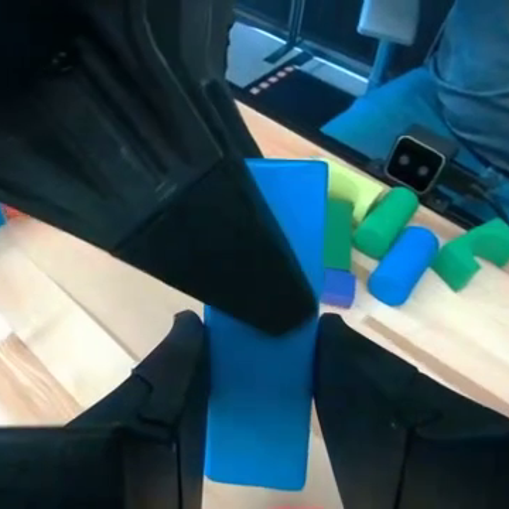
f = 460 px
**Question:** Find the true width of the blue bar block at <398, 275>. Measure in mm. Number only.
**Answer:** 28

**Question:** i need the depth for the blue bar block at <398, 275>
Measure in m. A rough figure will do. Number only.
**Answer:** 0.33

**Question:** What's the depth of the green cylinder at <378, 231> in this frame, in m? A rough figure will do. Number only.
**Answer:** 0.35

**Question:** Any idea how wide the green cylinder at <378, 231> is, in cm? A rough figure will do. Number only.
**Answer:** 3

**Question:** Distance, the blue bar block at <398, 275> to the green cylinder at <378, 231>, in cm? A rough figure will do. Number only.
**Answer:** 4

